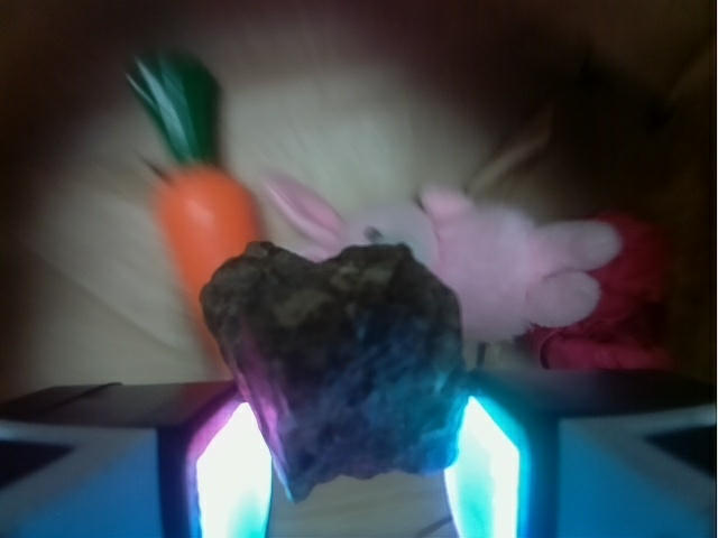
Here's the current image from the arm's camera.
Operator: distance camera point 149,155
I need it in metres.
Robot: Approximately 0.115 metres.
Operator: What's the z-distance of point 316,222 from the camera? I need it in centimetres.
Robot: Approximately 11.6 centimetres.
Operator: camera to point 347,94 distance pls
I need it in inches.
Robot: Approximately 4.5 inches.
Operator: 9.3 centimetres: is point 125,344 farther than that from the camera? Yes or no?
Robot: Yes.
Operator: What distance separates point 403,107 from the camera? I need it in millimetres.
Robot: Approximately 114 millimetres.
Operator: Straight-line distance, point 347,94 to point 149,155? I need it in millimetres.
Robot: Approximately 65 millimetres.
